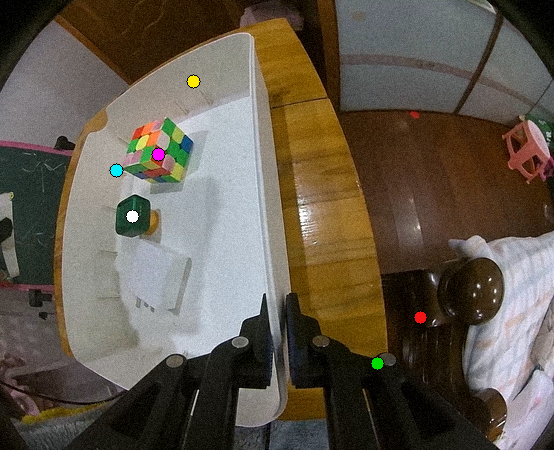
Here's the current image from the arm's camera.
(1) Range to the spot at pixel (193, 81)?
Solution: The depth at the spot at pixel (193, 81) is 17.7 cm.
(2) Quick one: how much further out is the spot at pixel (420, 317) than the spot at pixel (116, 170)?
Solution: The distance from the camera to the spot at pixel (420, 317) minus the distance to the spot at pixel (116, 170) comes out to 11.0 cm.
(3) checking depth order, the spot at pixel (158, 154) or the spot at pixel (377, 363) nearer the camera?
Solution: Comparing the spot at pixel (158, 154) with the spot at pixel (377, 363), the nearer to the camera is the spot at pixel (377, 363).
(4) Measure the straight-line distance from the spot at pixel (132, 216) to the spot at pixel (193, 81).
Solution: The distance separating the spot at pixel (132, 216) and the spot at pixel (193, 81) is roughly 16.5 cm.
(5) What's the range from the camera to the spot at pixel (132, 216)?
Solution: The spot at pixel (132, 216) appears at a camera distance of 17.1 cm.
